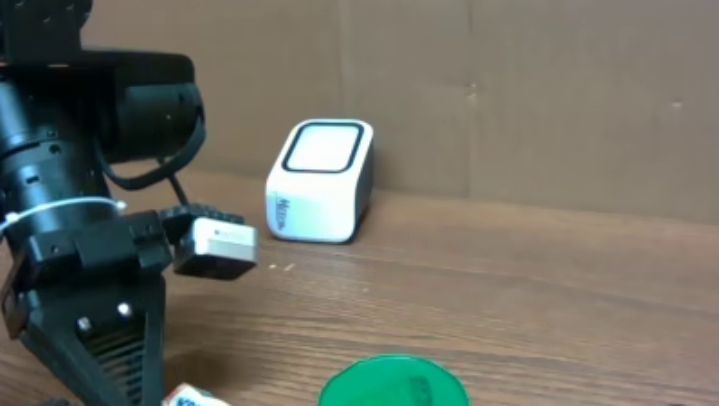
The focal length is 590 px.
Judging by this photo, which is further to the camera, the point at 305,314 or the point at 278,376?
the point at 305,314

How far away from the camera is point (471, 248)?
1.780 feet

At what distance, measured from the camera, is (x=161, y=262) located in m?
0.304

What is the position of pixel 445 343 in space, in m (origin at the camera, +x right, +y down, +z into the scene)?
(0.062, 0.100, 0.413)

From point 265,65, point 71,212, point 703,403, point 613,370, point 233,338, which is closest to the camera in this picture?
point 71,212

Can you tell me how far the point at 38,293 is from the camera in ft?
0.930

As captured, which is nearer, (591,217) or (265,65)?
(591,217)

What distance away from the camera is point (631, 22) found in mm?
524

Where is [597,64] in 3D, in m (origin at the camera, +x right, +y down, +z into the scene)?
(0.224, -0.131, 0.548)

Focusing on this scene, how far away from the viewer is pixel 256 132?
738 mm

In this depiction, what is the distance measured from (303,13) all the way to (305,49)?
39 millimetres

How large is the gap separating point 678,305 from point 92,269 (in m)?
0.406

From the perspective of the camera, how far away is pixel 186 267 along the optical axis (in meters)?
0.357

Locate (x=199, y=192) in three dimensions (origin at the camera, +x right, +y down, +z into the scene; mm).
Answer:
(-195, -13, 717)

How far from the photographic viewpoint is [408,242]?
561mm

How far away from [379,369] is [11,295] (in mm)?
190

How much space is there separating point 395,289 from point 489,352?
0.107 meters

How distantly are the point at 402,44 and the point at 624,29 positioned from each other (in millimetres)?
216

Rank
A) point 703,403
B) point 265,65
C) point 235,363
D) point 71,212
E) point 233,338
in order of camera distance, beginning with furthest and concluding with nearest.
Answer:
point 265,65 → point 233,338 → point 235,363 → point 703,403 → point 71,212

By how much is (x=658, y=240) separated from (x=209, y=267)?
0.406 metres

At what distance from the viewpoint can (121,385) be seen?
0.295 metres

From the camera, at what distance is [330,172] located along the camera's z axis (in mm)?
565

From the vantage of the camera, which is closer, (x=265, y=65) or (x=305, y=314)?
(x=305, y=314)
